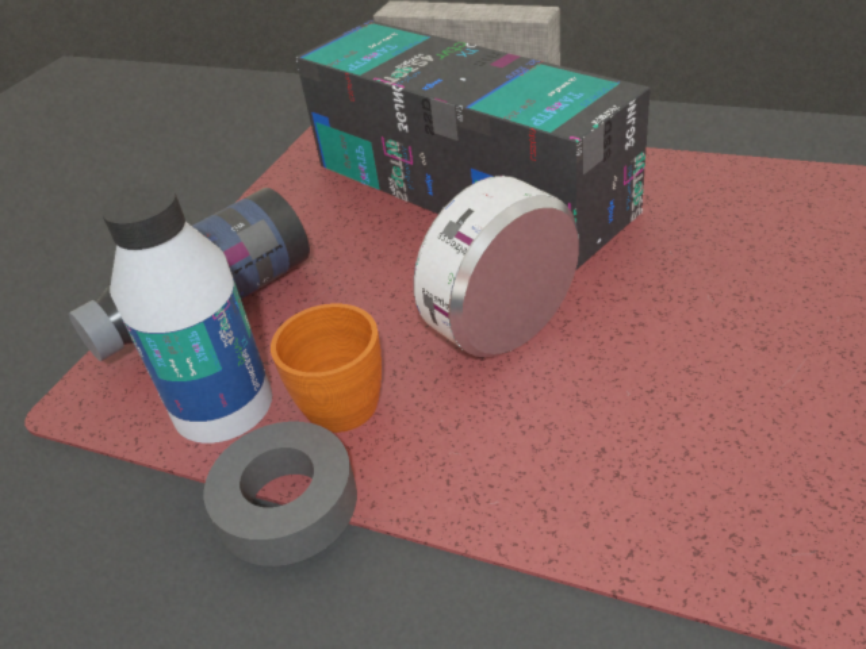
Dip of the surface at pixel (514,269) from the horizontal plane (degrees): 90
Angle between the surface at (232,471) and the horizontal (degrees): 0
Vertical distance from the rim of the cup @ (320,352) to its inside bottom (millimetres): 37
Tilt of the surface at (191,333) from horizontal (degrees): 90
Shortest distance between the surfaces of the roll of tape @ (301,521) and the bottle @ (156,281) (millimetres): 20
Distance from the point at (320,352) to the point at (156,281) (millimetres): 94
